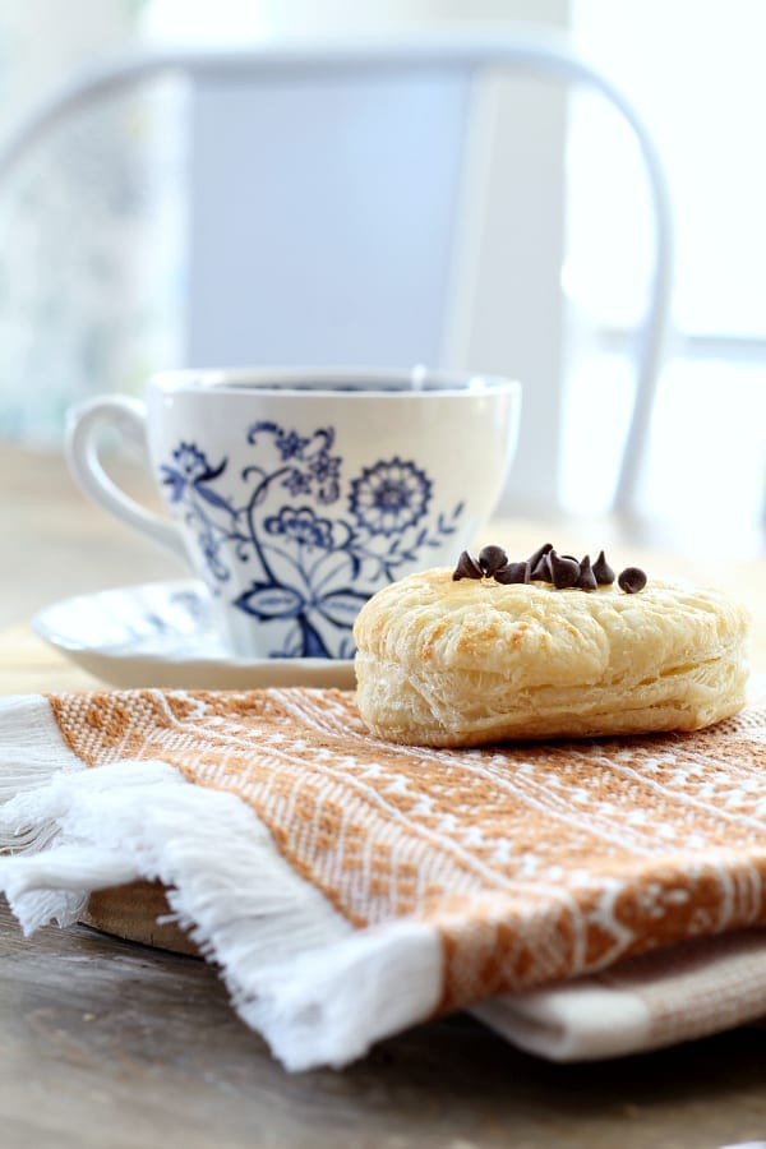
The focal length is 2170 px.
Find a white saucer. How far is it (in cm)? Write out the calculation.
Position in the image: (167, 641)
Edge pixels: (35, 615), (354, 682)
Apparent size = sqrt((354 - 35)**2 + (682 - 615)**2) = 326 px
Real size ~ 8.1 cm
Distance from the camera = focal length * real size / apparent size = 2170 * 8.1 / 326 = 53.9 cm
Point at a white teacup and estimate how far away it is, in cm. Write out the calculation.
Position in the image: (308, 487)
Edge pixels: (93, 498), (503, 475)
Apparent size = sqrt((503 - 93)**2 + (498 - 475)**2) = 411 px
Real size ~ 10.3 cm
Distance from the camera = focal length * real size / apparent size = 2170 * 10.3 / 411 = 54.4 cm
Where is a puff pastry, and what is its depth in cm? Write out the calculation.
Position in the image: (547, 660)
Edge pixels: (359, 664), (746, 656)
Apparent size = sqrt((746 - 359)**2 + (664 - 656)**2) = 387 px
Real size ~ 7.6 cm
Distance from the camera = focal length * real size / apparent size = 2170 * 7.6 / 387 = 42.6 cm
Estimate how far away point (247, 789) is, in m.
0.40
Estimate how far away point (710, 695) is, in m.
0.43
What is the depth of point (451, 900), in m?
0.36
